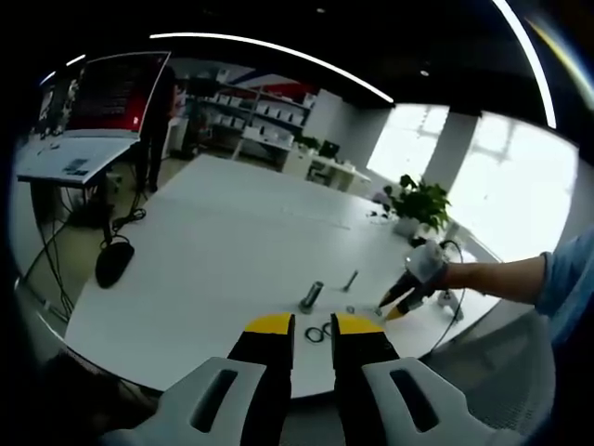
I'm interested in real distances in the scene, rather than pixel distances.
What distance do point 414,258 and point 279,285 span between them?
0.891ft

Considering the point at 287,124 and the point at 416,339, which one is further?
the point at 287,124

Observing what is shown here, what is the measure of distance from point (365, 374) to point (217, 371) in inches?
2.13

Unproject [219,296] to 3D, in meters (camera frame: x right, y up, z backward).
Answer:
(-0.160, -0.123, -0.304)

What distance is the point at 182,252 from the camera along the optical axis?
35.0 centimetres

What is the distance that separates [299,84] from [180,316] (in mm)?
6471

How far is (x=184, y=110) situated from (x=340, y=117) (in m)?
4.603

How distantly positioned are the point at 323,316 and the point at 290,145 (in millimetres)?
3443

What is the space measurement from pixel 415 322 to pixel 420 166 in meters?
3.393

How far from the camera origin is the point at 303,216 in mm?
750

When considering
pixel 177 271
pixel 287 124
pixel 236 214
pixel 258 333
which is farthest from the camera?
pixel 287 124

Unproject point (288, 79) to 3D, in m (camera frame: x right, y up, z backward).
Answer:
(-0.680, 4.478, -4.742)

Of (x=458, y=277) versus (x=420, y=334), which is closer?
(x=458, y=277)

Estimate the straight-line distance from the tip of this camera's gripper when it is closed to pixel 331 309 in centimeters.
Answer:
28.6

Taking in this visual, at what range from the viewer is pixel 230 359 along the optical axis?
63mm

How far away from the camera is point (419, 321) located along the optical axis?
0.424 meters

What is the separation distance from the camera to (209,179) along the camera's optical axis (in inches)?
28.91

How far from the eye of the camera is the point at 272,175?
3.675 feet

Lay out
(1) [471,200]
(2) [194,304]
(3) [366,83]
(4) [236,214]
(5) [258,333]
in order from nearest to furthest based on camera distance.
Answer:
(5) [258,333], (2) [194,304], (4) [236,214], (1) [471,200], (3) [366,83]

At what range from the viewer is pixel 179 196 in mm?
530

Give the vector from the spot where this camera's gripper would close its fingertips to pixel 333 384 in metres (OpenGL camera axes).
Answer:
(0.038, -0.193, -0.106)

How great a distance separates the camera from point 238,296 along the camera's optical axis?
32.2cm

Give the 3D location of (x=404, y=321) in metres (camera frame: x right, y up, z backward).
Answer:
(0.233, -0.237, -0.408)

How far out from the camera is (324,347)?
0.953 ft

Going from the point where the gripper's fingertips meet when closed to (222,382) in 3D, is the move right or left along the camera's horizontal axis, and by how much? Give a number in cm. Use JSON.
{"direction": "left", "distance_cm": 3.0}

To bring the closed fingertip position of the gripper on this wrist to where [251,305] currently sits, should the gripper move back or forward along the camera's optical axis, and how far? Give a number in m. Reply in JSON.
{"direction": "forward", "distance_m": 0.195}

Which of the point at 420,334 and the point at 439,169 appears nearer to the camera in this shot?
the point at 420,334
